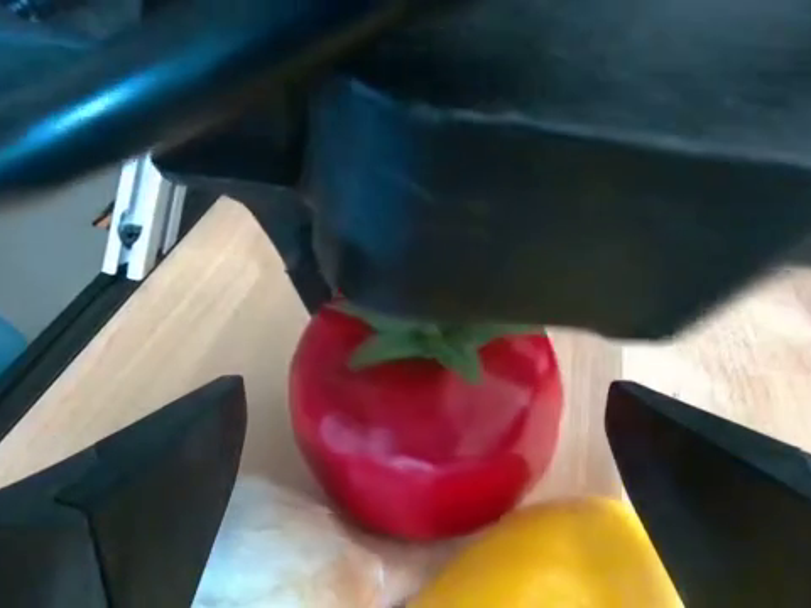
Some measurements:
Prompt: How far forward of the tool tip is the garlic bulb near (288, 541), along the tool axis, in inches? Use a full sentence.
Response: For the fingertips to be even with the garlic bulb near (288, 541), the arm must advance 0.7 in.

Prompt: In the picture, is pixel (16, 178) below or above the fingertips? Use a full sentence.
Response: Pixel (16, 178) appears above the fingertips in the picture.

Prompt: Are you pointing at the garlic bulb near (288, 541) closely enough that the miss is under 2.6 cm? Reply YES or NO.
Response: NO

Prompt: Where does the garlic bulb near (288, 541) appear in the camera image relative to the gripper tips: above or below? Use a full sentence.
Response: The garlic bulb near (288, 541) appears below the gripper tips in the camera image.

